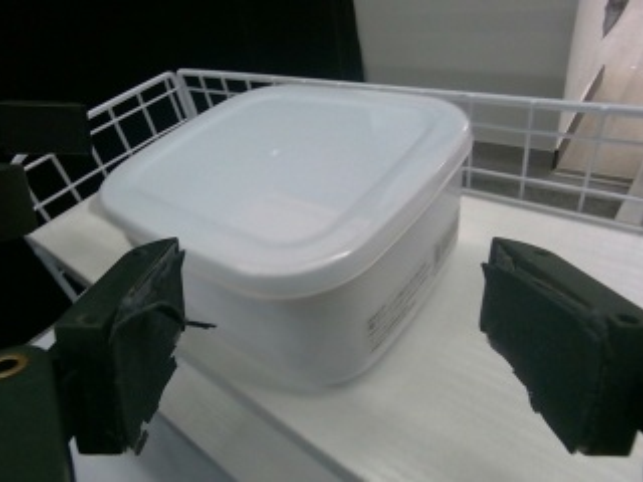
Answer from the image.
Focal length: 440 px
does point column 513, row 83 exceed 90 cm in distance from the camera Yes.
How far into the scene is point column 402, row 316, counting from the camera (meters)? 0.158 m.
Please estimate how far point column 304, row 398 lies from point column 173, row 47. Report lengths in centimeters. Just about 118.6 cm.
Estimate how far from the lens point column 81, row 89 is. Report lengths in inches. 39.3 in, roughly.
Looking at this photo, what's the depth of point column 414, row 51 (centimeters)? Point column 414, row 51 sits about 166.5 cm away.
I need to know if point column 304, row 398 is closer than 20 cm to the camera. Yes.
